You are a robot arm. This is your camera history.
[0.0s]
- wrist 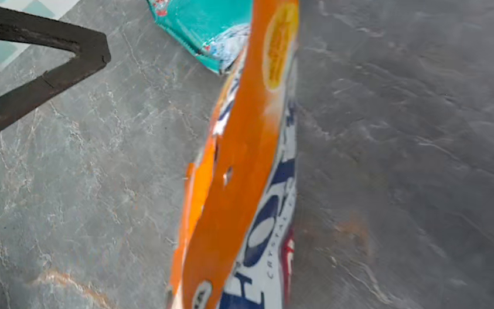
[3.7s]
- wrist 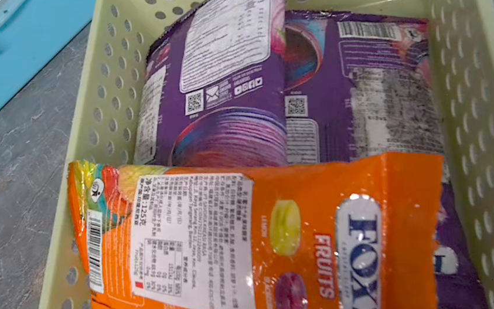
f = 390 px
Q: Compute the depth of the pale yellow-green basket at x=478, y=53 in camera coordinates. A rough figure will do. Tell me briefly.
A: Roughly 18 cm from the viewpoint.
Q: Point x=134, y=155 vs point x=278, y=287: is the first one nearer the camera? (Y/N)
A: N
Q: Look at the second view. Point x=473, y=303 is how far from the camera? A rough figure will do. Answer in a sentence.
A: I'd say 20 cm.
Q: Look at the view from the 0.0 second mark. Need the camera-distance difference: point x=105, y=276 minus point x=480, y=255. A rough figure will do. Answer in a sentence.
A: It's 6 cm farther away.
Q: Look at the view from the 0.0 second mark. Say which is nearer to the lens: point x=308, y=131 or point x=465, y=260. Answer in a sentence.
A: It's point x=465, y=260.
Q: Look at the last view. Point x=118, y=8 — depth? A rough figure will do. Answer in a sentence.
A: Point x=118, y=8 sits about 26 cm away.
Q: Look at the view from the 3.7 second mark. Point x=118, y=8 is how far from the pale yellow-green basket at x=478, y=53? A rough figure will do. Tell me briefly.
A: Looks like 21 cm.
